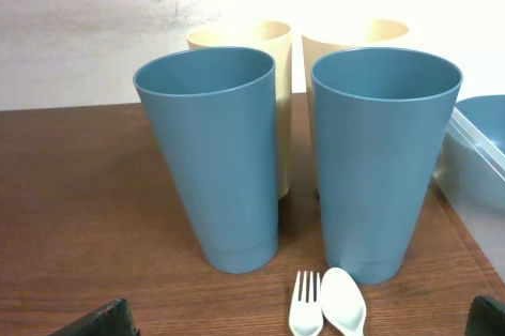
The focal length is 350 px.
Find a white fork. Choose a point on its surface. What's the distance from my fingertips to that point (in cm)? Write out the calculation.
Where the fingertips would meet: at (301, 316), depth ≈ 9.5 cm
White fork: at (305, 309), depth ≈ 26.7 cm
Forward = object depth - fingertip depth = 26.7 - 9.5 = 17.2 cm
Right of the fingertips ≈ 0.1 cm
Down from the fingertips ≈ 5.6 cm
Total distance = √(forward² + right² + down²) = √(17.2² + 0.1² + 5.6²) = 18.1 cm
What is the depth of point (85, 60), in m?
0.546
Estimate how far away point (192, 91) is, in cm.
26.4
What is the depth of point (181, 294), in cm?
28.7
